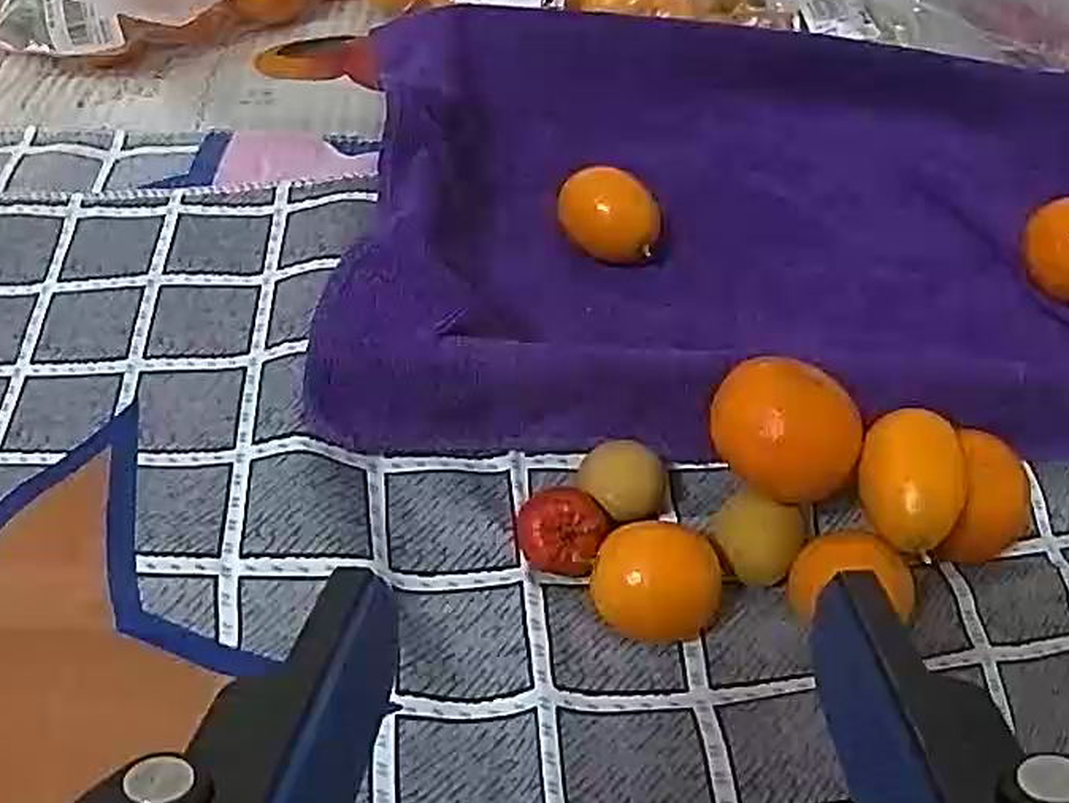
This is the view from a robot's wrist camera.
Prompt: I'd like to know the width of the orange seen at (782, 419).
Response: Around 4 cm.

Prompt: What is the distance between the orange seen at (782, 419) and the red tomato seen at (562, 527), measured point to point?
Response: Around 6 cm.

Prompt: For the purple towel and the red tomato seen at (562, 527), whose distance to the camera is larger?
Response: The purple towel.

